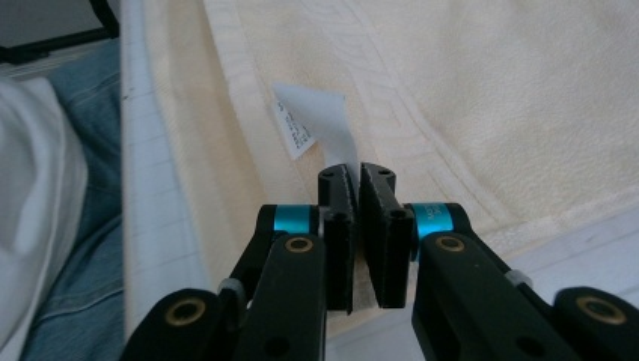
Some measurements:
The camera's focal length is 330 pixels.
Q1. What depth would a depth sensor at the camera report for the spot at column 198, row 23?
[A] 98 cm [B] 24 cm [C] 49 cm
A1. [B] 24 cm

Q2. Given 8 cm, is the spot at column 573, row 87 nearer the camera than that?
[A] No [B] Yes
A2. [A] No

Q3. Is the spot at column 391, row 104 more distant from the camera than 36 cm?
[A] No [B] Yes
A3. [A] No

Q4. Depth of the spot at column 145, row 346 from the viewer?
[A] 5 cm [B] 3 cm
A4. [A] 5 cm

